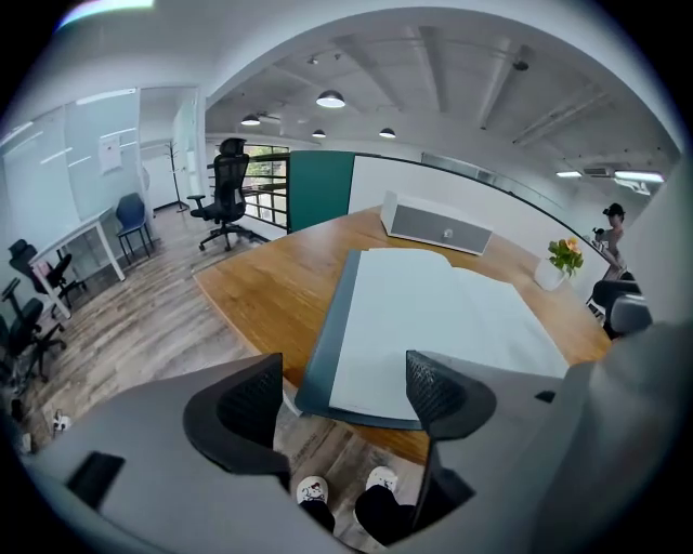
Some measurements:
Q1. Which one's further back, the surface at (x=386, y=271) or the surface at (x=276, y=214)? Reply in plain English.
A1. Probably the surface at (x=276, y=214).

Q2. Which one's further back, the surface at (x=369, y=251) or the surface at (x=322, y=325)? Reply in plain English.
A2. Probably the surface at (x=369, y=251).

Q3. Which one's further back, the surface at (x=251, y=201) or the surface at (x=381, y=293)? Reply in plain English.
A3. Probably the surface at (x=251, y=201).

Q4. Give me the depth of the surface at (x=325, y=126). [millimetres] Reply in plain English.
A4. Maybe 4592 millimeters.

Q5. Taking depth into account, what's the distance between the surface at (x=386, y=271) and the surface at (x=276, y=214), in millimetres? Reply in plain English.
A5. Approximately 1960 millimeters.

